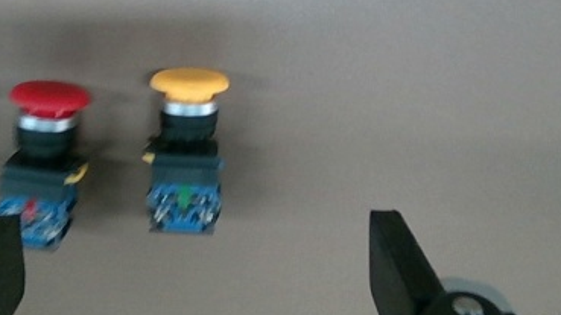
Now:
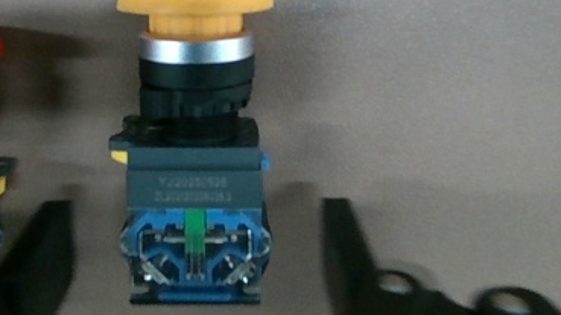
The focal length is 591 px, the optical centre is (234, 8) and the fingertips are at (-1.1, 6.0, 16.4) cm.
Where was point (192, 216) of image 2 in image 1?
[182, 189]
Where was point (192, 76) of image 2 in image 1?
[186, 122]
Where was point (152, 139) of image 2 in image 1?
[164, 150]
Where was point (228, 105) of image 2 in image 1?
[203, 136]
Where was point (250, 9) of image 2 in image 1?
[216, 91]
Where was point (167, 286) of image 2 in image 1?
[168, 224]
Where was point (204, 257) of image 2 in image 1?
[187, 210]
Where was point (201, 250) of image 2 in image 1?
[185, 206]
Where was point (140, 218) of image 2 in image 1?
[156, 189]
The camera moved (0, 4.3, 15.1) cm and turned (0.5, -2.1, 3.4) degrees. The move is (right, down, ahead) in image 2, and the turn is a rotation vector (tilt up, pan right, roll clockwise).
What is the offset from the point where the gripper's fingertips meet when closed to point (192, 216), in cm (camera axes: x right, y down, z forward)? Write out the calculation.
In image 1: (182, 189)
Lens distortion: small, but there's too little parallax to triangulate reliably
Estimated depth: about 14.6 cm
Right of the camera = (x - centre x) * depth / focal length = (192 - 234) * 14.6 / 591 = -1.0 cm
Down from the camera = (y - centre y) * depth / focal length = (216 - 8) * 14.6 / 591 = 5.1 cm
Offset = (right, down, depth) - fingertips = (-1.0, 5.1, 14.6) - (-1.1, 6.0, 16.4) = (0.1, -0.9, -1.8) cm
Between the fingers? maybe
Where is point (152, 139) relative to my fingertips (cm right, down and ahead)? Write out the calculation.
In image 1: (164, 150)
Lens distortion: small
With the camera's turn undone = (164, 150) rotated by (-0.5, 2.1, -3.4) degrees = (194, 158)
Shift in x = 194 - 152 = 42 px
Pixels from centre = 194 - 234 = -40 px
Depth = (focal length * move right - pixels from centre * move ahead) / shift = (591 * 0 - (-40) * 15.1) / 42 = (0 - (-604)) / 42 = 604 / 42 = 14.4 cm
Right of the camera = (x - centre x) * depth / focal length = (152 - 234) * 14.4 / 591 = -2.0 cm
Down from the camera = (y - centre y) * depth / focal length = (139 - 8) * 14.4 / 591 = 3.2 cm
Offset = (right, down, depth) - fingertips = (-2.0, 3.2, 14.4) - (-1.1, 6.0, 16.4) = (-0.9, -2.8, -2.0) cm
Between the fingers? no
